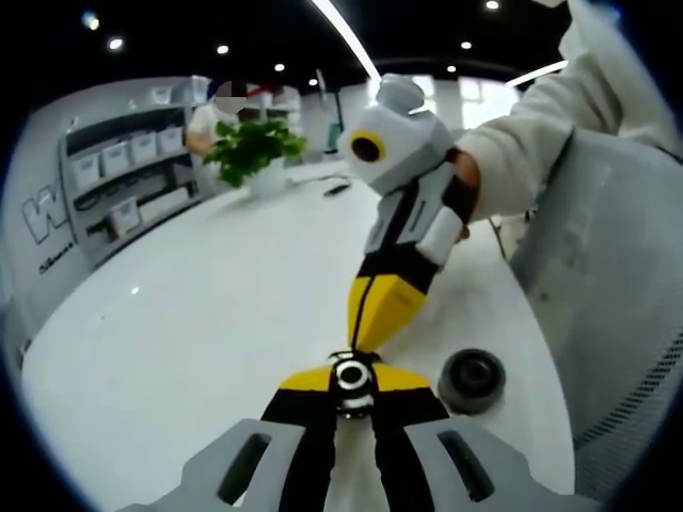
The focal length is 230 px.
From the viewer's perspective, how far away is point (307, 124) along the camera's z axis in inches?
175.69

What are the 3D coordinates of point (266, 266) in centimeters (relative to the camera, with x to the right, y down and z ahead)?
(-10.9, 0.6, 29.0)

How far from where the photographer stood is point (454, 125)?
12.838ft

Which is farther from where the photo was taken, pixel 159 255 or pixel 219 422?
pixel 159 255

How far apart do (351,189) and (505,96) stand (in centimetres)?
548.8

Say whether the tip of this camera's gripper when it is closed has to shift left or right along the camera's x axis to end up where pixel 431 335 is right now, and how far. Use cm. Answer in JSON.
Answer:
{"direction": "right", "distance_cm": 6.1}

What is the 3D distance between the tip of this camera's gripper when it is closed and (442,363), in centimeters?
6.6

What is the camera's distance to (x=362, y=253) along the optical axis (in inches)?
11.37

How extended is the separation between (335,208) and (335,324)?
34.0 centimetres

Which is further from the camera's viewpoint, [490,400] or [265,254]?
[265,254]

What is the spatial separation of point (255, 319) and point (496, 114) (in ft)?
18.692

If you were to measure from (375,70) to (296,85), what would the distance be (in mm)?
1780

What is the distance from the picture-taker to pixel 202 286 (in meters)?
0.264

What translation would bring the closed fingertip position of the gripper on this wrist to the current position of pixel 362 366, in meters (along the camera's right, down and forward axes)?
(0.005, 0.003, 0.008)

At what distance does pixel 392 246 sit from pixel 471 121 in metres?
5.408

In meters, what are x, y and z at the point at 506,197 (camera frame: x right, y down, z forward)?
(0.148, -0.060, 0.169)

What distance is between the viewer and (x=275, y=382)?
0.452 feet

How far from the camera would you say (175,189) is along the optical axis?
82.16 inches

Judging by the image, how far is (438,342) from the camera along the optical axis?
153mm

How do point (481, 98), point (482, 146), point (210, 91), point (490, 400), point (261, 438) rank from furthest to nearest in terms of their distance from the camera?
point (481, 98)
point (210, 91)
point (482, 146)
point (490, 400)
point (261, 438)

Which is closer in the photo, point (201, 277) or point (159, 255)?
point (201, 277)

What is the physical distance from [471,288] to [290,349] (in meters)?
0.175

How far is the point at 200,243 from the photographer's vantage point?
42.4 centimetres

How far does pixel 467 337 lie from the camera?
0.494 ft

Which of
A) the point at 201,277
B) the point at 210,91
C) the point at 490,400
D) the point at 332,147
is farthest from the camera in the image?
the point at 210,91

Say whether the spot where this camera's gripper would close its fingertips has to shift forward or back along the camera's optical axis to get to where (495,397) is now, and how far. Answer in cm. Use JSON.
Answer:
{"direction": "back", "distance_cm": 2.6}

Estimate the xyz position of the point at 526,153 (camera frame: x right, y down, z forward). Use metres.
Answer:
(0.174, -0.105, 0.151)
